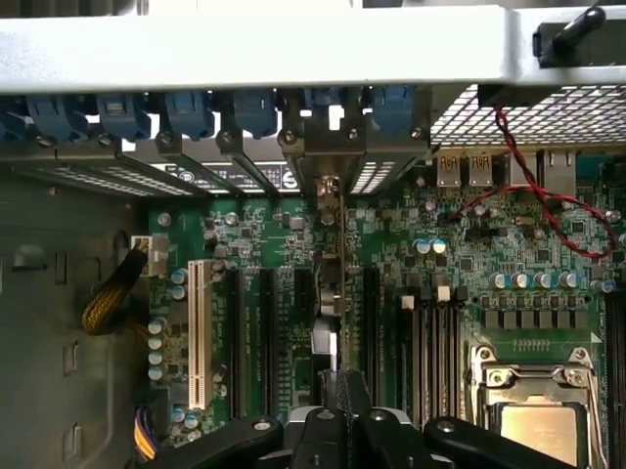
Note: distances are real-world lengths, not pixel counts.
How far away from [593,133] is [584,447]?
17.8 cm

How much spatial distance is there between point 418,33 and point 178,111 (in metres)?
0.069

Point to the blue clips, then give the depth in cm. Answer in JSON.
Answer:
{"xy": [254, 107], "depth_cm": 11.0}

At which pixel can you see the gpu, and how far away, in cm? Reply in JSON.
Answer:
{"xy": [331, 293], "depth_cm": 17.1}

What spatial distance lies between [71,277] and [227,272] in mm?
80

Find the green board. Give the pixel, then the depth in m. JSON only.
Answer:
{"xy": [460, 264], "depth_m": 0.231}

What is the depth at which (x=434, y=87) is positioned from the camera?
0.376 feet

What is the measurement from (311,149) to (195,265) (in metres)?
0.127

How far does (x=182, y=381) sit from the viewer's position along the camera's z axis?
233mm

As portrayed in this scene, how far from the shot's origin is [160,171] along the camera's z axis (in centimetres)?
16.1

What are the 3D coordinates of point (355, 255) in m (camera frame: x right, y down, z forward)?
(0.026, 0.010, 0.233)

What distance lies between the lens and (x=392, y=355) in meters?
0.231

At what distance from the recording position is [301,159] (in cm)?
13.3

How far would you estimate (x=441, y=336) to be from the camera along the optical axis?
22.6 cm

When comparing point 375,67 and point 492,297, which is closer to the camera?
point 375,67

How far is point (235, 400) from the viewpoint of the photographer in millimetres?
232

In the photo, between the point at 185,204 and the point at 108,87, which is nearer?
the point at 108,87

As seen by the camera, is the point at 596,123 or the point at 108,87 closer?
the point at 108,87

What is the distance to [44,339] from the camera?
15.9 centimetres

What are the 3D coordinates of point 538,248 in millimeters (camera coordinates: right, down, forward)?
(136, 6, 229)
